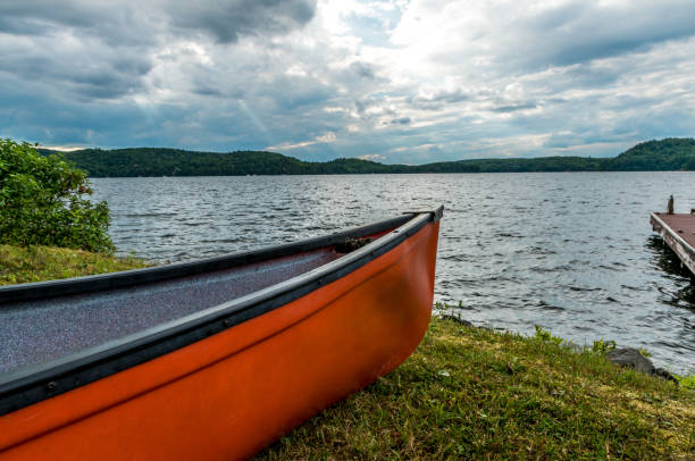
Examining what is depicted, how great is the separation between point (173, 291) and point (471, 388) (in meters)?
2.86

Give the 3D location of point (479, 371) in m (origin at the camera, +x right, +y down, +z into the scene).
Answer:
(1.38, 1.47, 3.99)

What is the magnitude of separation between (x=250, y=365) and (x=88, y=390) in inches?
31.1

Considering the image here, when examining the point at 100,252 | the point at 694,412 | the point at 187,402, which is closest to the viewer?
the point at 187,402

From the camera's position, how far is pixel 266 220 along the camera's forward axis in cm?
3120

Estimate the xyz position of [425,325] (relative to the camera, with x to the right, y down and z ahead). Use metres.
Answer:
(0.82, 1.00, 4.02)

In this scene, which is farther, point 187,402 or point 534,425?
point 534,425

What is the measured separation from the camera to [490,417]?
3021 mm

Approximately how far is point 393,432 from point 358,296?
104 centimetres

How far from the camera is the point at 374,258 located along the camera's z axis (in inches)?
115

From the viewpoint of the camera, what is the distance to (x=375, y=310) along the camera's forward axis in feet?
10.00

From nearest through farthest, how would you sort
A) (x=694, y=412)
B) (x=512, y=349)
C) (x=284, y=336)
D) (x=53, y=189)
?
(x=284, y=336) < (x=694, y=412) < (x=512, y=349) < (x=53, y=189)

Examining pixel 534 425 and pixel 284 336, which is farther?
pixel 534 425

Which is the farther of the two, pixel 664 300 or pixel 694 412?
pixel 664 300

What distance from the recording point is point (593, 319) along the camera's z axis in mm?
9547

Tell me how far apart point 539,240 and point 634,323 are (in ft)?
41.6

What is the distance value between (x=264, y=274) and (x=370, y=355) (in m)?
1.44

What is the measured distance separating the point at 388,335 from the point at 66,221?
34.5ft

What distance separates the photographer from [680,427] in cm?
316

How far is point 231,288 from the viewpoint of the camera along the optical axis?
3715 mm

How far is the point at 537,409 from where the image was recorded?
3203mm

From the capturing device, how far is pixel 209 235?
2330cm

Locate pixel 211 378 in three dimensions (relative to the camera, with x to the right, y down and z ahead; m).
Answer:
(-0.69, 0.75, 1.93)
